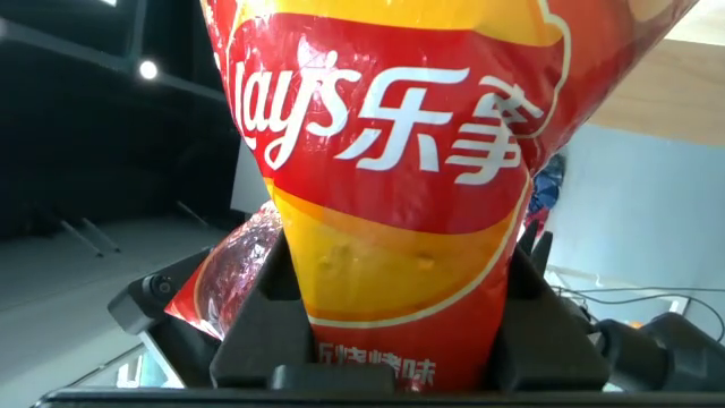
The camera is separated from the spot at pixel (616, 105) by one hundred six centimetres.
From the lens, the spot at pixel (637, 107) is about one hundred five centimetres away.
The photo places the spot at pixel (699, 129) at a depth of one hundred two centimetres.
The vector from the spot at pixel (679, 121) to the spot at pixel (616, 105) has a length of sixteen centimetres.
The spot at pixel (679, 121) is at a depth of one hundred three centimetres.
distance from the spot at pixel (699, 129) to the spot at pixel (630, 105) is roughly eighteen centimetres
